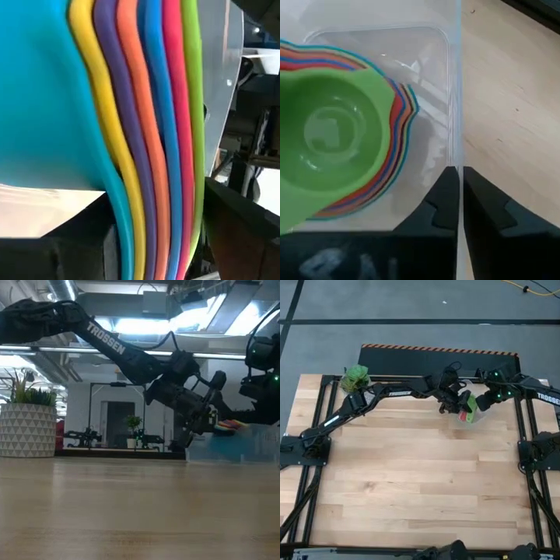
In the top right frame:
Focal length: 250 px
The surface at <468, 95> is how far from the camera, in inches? 6.9 in.
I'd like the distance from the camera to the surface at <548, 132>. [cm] 16.4 cm.
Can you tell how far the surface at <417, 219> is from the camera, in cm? 6.4 cm.
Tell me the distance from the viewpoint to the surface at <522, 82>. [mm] 170 mm.
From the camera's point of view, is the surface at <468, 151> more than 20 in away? No.
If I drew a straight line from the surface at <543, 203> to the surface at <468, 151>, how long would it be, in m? 0.060 m.
